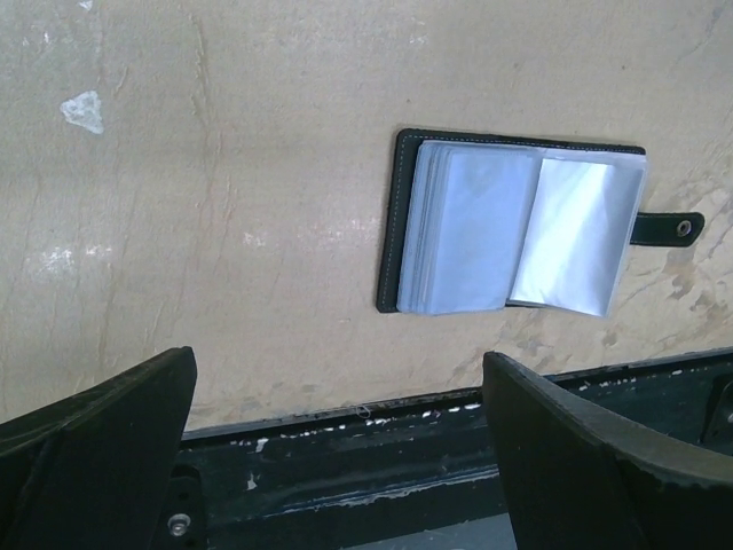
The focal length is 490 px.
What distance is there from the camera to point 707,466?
0.219 ft

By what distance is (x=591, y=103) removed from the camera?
278 mm

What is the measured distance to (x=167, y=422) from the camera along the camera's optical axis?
0.408ft

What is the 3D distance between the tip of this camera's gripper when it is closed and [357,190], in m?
0.132

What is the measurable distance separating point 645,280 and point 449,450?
18.4cm

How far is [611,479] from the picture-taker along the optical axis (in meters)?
0.073

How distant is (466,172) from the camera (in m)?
0.258

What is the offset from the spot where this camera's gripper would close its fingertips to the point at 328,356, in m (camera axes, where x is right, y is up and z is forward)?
(-0.014, -0.024, 0.148)

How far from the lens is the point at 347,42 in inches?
9.05

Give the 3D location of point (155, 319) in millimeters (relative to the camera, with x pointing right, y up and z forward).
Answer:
(-111, -23, 256)

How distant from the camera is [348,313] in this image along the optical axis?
288mm

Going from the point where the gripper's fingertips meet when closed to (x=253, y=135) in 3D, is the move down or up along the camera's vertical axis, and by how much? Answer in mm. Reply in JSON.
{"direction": "up", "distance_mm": 92}

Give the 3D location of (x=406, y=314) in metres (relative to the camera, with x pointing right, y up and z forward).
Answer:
(0.024, -0.024, 0.300)

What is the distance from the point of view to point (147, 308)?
253 millimetres

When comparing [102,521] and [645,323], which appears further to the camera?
[645,323]

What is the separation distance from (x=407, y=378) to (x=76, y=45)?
0.816 feet

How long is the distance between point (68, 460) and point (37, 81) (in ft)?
0.605

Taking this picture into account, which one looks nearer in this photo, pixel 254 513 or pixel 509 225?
pixel 509 225

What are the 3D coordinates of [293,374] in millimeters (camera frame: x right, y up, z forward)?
(-44, -59, 294)

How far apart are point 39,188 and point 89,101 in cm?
4.6

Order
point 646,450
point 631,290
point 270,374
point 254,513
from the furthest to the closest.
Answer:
point 631,290, point 254,513, point 270,374, point 646,450

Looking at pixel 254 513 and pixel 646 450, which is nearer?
pixel 646 450

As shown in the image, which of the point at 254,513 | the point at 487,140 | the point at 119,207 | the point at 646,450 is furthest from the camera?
the point at 254,513

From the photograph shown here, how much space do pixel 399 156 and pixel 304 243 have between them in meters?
0.067

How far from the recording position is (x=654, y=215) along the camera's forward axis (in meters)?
0.316

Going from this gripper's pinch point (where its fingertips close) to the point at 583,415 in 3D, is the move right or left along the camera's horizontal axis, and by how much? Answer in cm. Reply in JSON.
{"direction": "right", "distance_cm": 5.1}

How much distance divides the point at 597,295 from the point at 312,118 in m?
0.200
